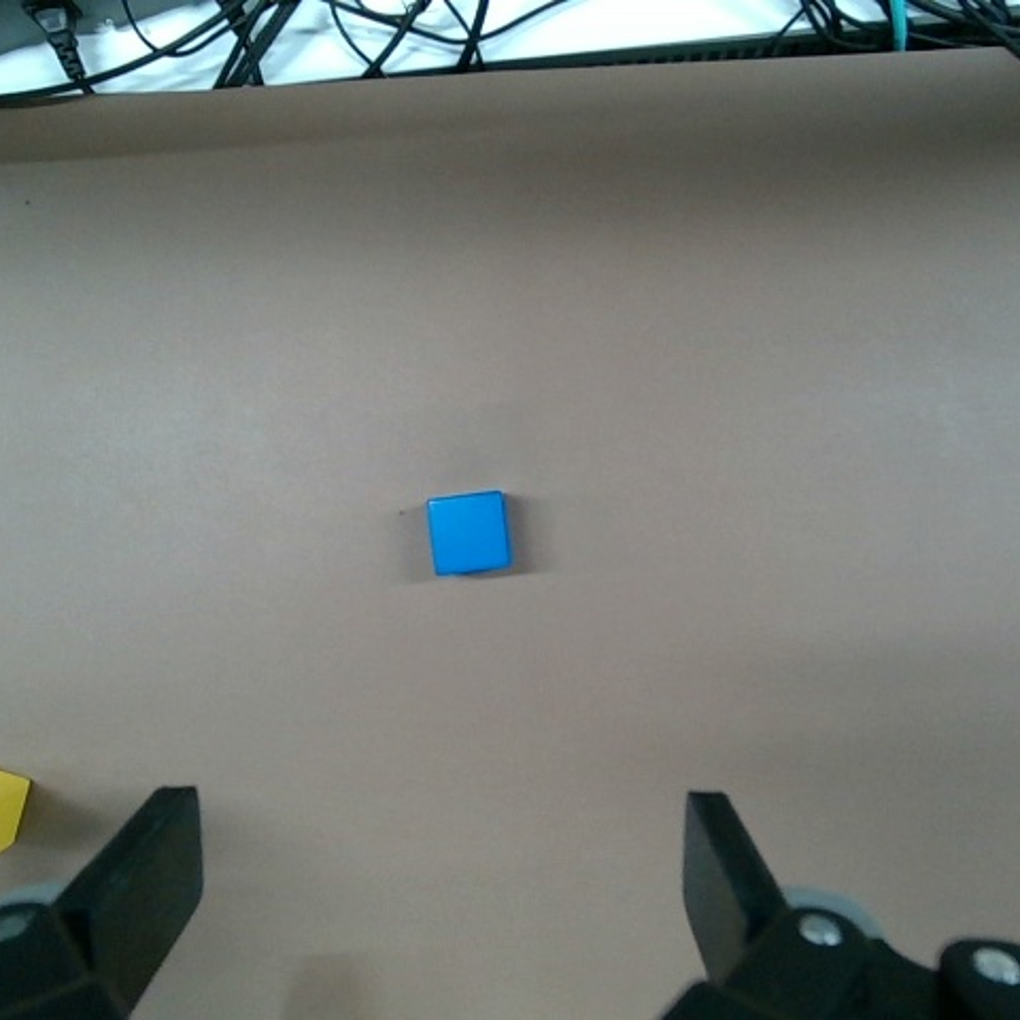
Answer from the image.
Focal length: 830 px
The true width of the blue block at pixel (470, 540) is 4.8 centimetres.
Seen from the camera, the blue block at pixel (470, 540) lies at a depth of 52.9 centimetres.
